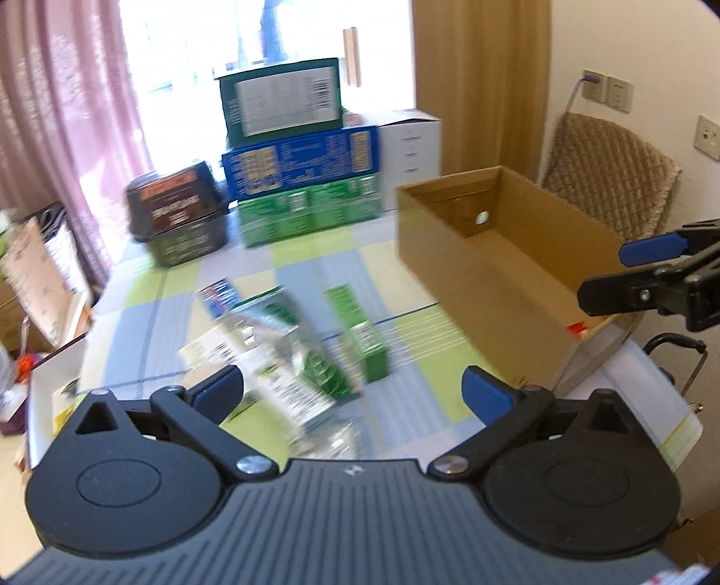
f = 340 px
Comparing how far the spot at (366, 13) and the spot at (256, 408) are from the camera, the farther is the spot at (366, 13).
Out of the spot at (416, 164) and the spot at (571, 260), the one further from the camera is the spot at (416, 164).
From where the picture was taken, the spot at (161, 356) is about 0.42 m away.
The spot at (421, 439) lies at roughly 0.32 m from the camera.
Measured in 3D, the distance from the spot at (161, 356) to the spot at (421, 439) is 0.37 m.
